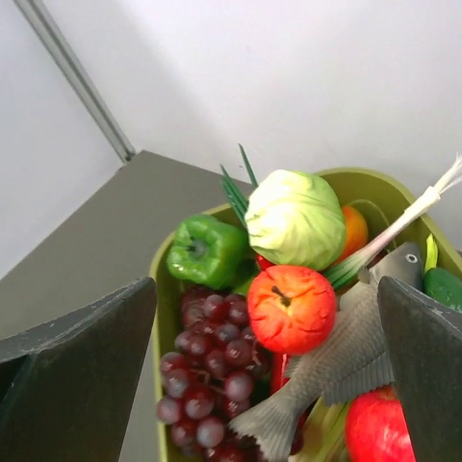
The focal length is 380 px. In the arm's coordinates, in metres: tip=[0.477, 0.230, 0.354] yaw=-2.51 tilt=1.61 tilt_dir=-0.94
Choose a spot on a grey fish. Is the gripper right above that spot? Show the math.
Grey fish: at (353, 361)
Where the gripper would land: (310, 412)
Offset right in the image ≈ 0.035 m
Offset up in the image ≈ 0.030 m
Image right, in the arm's axes = (cos(yaw), sin(yaw)) = (cos(-2.51), sin(-2.51)) = (-0.807, -0.590)
Image up, in the arm's axes = (-sin(yaw), cos(yaw)) = (0.590, -0.807)
Move = offset right × image right + offset up × image up = 0.035 × (-0.807, -0.590) + 0.030 × (0.590, -0.807) = (-0.011, -0.045) m
New position = tip + move = (0.477, 0.230) + (-0.011, -0.045) = (0.466, 0.185) m
Length of the move = √((-0.011)² + (-0.045)²) = 0.046 m
Lined up (within 0.02 m)? 0.046 ≥ 0.02, so no
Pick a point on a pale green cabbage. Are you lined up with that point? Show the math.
Pale green cabbage: at (295, 217)
Where the gripper would land: (310, 412)
Offset right in the image ≈ 0.001 m
Offset up in the image ≈ 0.139 m
Image right, in the arm's axes = (cos(yaw), sin(yaw)) = (cos(-2.51), sin(-2.51)) = (-0.807, -0.590)
Image up, in the arm's axes = (-sin(yaw), cos(yaw)) = (0.590, -0.807)
Move = offset right × image right + offset up × image up = 0.001 × (-0.807, -0.590) + 0.139 × (0.590, -0.807) = (0.081, -0.113) m
New position = tip + move = (0.477, 0.230) + (0.081, -0.113) = (0.558, 0.117) m
Length of the move = √(0.081² + (-0.113)²) = 0.139 m
Lined up (within 0.02 m)? 0.139 ≥ 0.02, so no
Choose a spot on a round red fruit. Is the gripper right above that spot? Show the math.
Round red fruit: at (291, 308)
Where the gripper would land: (310, 412)
Offset right in the image ≈ -0.003 m
Offset up in the image ≈ 0.050 m
Image right, in the arm's axes = (cos(yaw), sin(yaw)) = (cos(-2.51), sin(-2.51)) = (-0.807, -0.590)
Image up, in the arm's axes = (-sin(yaw), cos(yaw)) = (0.590, -0.807)
Move = offset right × image right + offset up × image up = -0.003 × (-0.807, -0.590) + 0.050 × (0.590, -0.807) = (0.032, -0.039) m
New position = tip + move = (0.477, 0.230) + (0.032, -0.039) = (0.509, 0.191) m
Length of the move = √(0.032² + (-0.039)²) = 0.050 m
Lined up (within 0.02 m)? 0.050 ≥ 0.02, so no
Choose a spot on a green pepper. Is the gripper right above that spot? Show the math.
Green pepper: at (207, 250)
Where the gripper would land: (310, 412)
Offset right in the image ≈ -0.090 m
Offset up in the image ≈ 0.149 m
Image right, in the arm's axes = (cos(yaw), sin(yaw)) = (cos(-2.51), sin(-2.51)) = (-0.807, -0.590)
Image up, in the arm's axes = (-sin(yaw), cos(yaw)) = (0.590, -0.807)
Move = offset right × image right + offset up × image up = -0.090 × (-0.807, -0.590) + 0.149 × (0.590, -0.807) = (0.161, -0.067) m
New position = tip + move = (0.477, 0.230) + (0.161, -0.067) = (0.638, 0.163) m
Length of the move = √(0.161² + (-0.067)²) = 0.174 m
Lined up (within 0.02 m)? 0.174 ≥ 0.02, so no
